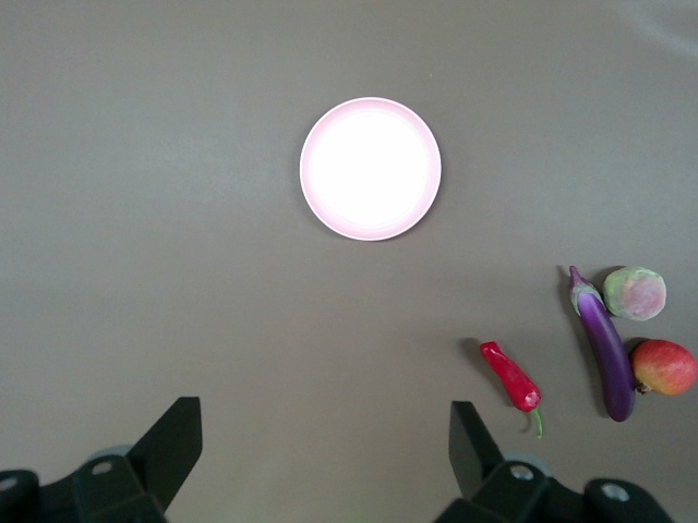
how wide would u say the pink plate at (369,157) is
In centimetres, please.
19.7 centimetres

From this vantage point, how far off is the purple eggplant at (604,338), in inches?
23.5 inches

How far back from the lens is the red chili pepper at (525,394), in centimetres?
61.0 centimetres

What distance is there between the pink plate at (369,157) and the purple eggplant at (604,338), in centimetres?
42.5 centimetres

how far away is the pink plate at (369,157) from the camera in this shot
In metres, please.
0.611 metres

